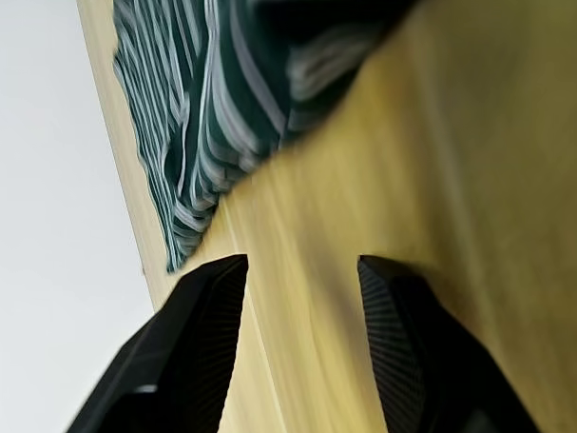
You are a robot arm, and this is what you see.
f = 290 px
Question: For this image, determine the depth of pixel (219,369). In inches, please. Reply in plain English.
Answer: In this image, the depth of pixel (219,369) is roughly 2.8 inches.

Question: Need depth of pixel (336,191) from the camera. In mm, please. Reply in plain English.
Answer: From the viewpoint of this photo, pixel (336,191) is 110 millimetres away.

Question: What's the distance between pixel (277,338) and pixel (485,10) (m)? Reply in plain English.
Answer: The estimated distance from pixel (485,10) to pixel (277,338) is 0.168 metres.

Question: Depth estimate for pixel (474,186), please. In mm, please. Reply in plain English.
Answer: Relative to the camera, pixel (474,186) sits at a depth of 73 millimetres.

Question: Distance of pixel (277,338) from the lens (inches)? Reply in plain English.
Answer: The estimated depth of pixel (277,338) from the camera is 6.8 inches.

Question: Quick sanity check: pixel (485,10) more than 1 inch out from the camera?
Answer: yes

